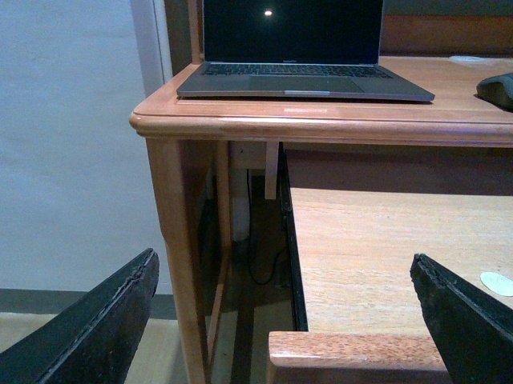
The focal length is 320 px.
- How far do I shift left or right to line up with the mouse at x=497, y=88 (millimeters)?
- It's 270 mm right.
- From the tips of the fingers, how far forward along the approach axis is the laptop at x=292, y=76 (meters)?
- Still 0.387 m.
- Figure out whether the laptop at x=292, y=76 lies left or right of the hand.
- My answer: right.
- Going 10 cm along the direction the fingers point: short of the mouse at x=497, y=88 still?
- yes
